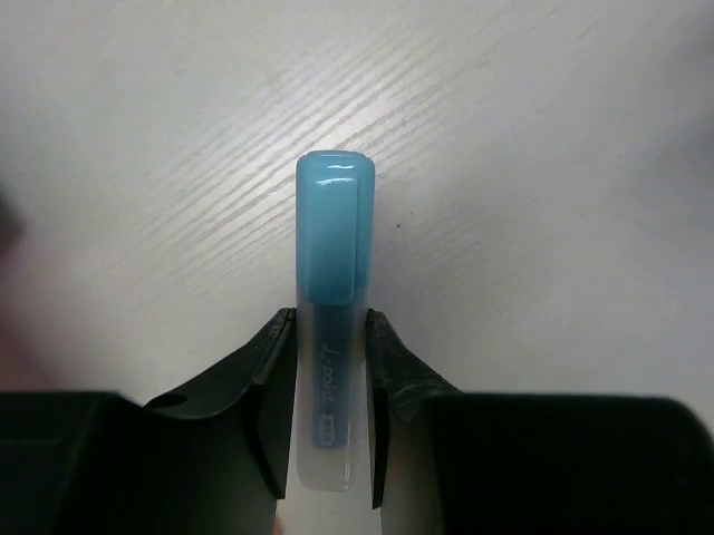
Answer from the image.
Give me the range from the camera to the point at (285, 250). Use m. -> That's 0.198 metres.
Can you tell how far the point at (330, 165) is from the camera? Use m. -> Depth: 0.118 metres.
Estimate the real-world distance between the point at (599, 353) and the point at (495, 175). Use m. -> 0.099 metres or so.
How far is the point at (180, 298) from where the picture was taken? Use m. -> Looks like 0.202 metres.
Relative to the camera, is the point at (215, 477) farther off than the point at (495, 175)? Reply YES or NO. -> NO
